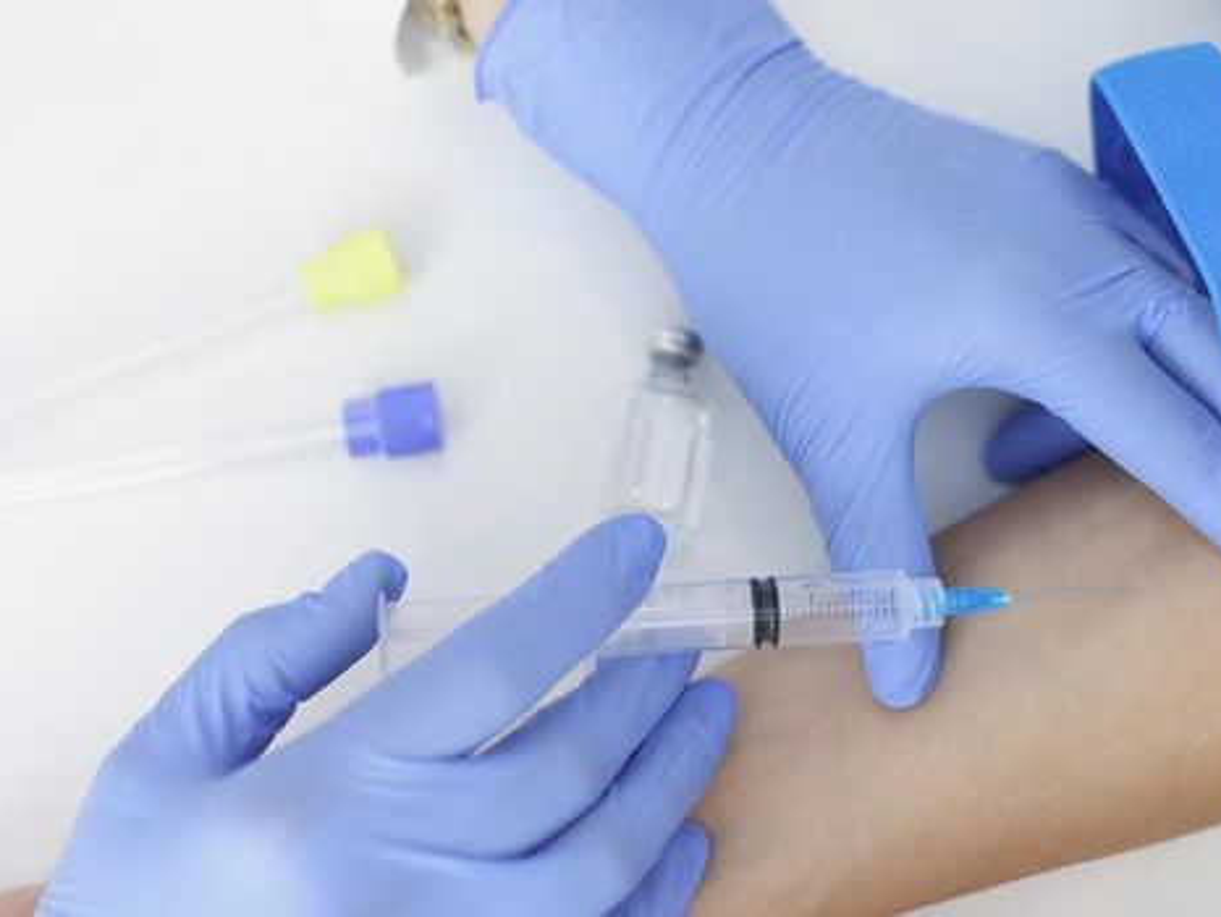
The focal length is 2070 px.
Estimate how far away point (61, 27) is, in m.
0.43
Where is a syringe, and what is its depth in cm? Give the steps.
Position in the image: (727, 614)
Endpoints: (378, 632), (1007, 598)
Size in pixels = sqrt((1007 - 378)^2 + (632 - 598)^2) = 630 px
Physical size: about 11.4 cm
Distance from the camera = focal length * physical size / size in pixels = 2070 * 11.4 / 630 = 37.5 cm
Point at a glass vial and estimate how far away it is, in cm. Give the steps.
Position in the image: (666, 436)
Endpoints: (661, 522), (677, 328)
Size in pixels = sqrt((677 - 661)^2 + (522 - 328)^2) = 195 px
Physical size: about 3.8 cm
Distance from the camera = focal length * physical size / size in pixels = 2070 * 3.8 / 195 = 40.3 cm
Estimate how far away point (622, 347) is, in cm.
42.4
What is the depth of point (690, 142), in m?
0.41
